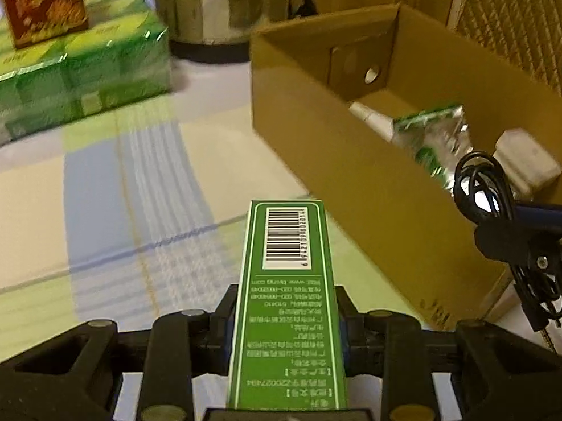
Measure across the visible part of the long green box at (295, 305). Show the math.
True size: about 2.9 cm
Opposite edges: (236, 305), (337, 305)
Apparent size = 337 - 236 = 101 px
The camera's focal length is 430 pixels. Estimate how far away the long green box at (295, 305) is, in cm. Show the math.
Depth = focal length * true size / apparent size = 430 * 2.9 / 101 = 12.3 cm
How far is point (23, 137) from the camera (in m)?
0.476
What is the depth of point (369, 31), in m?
0.487
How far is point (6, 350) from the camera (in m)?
0.282
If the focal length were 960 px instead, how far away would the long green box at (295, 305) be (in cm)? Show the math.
Depth = focal length * true size / apparent size = 960 * 2.9 / 101 = 27.6 cm
